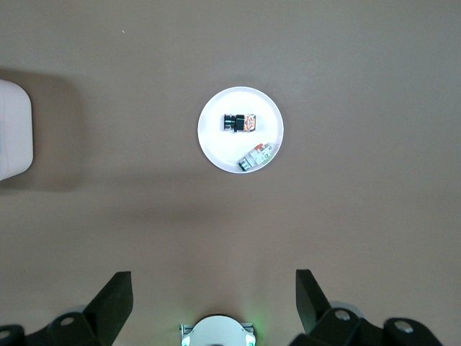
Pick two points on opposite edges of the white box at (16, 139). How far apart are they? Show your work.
Real size ~ 18.1 cm
Edge pixels: (16, 85), (16, 174)
Size in the image = 174 - 85 = 89 px
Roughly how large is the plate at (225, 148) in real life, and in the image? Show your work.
Real size ~ 18.5 cm
Edge pixels: (240, 86), (240, 173)
Size in the image = 173 - 86 = 87 px
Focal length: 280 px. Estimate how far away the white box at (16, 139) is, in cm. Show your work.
Distance = focal length * real size / size in the image = 280 * 18.1 / 89 = 56.9 cm
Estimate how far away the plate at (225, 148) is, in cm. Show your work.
Distance = focal length * real size / size in the image = 280 * 18.5 / 87 = 59.5 cm
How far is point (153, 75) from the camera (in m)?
0.590
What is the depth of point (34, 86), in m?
0.590
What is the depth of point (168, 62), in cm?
58.5
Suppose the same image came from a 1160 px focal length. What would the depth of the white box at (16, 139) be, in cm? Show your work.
Distance = focal length * real size / size in the image = 1160 * 18.1 / 89 = 235.9 cm
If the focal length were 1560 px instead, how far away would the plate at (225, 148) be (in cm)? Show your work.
Distance = focal length * real size / size in the image = 1560 * 18.5 / 87 = 331.7 cm
